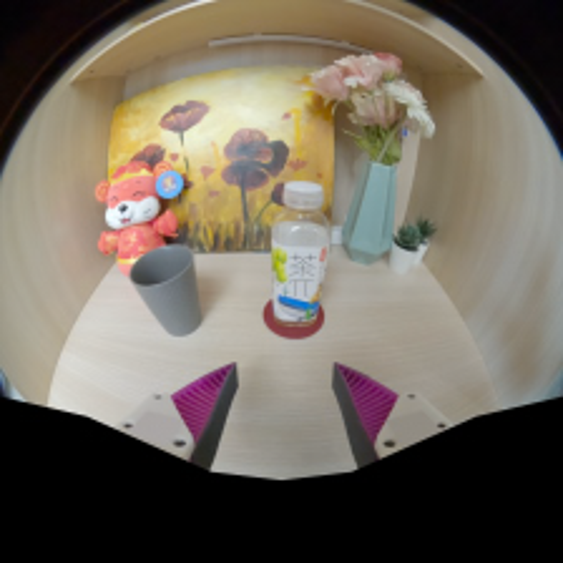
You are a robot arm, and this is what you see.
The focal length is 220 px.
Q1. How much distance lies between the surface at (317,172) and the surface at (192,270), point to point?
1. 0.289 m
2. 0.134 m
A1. 1

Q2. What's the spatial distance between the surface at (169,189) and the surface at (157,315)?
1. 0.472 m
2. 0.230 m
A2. 2

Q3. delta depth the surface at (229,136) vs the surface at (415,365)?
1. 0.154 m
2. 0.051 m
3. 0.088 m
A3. 3

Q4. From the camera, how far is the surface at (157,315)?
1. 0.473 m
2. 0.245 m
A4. 2

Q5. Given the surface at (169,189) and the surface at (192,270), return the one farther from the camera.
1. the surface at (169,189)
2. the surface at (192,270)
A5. 1

